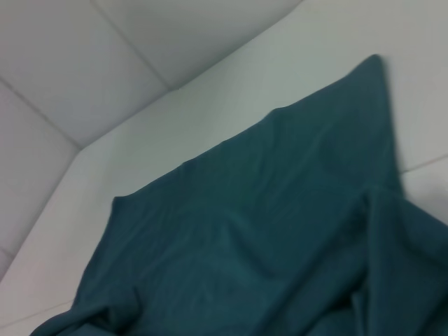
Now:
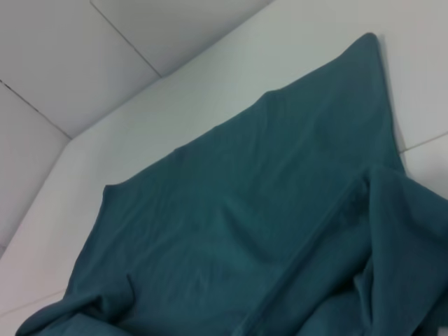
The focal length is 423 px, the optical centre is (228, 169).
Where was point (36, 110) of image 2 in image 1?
[49, 120]
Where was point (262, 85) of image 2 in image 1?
[269, 102]
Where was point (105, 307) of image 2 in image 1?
[112, 318]
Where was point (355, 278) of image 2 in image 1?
[353, 295]
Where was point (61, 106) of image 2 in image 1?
[73, 117]
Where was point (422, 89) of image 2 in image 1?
[423, 112]
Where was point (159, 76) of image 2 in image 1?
[170, 89]
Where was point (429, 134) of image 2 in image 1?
[429, 157]
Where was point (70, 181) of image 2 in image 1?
[80, 191]
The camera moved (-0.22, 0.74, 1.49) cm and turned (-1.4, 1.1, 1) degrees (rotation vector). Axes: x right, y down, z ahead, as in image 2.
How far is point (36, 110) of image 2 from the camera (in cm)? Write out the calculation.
Match in image 1: (49, 120)
Lens distortion: small
Corrected for the turn = (49, 120) rotated by (1.4, -1.1, -1) degrees = (38, 112)
Disparity in x = 38 - 36 = 2 px, too small to triangulate
Depth: about 131.3 cm
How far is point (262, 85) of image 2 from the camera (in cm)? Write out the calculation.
Match in image 1: (269, 102)
Lens distortion: small
Corrected for the turn = (269, 102) rotated by (1.4, -1.1, -1) degrees = (260, 91)
Disparity in y = 91 - 85 = 6 px, too small to triangulate
Depth: about 70.0 cm
